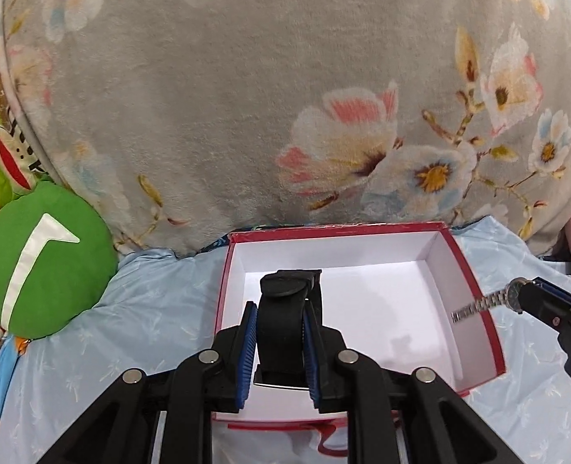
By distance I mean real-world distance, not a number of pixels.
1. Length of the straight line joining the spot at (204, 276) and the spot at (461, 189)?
Approx. 0.500 m
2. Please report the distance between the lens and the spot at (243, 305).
Approx. 0.369 m
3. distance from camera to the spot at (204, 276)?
Approx. 0.423 m
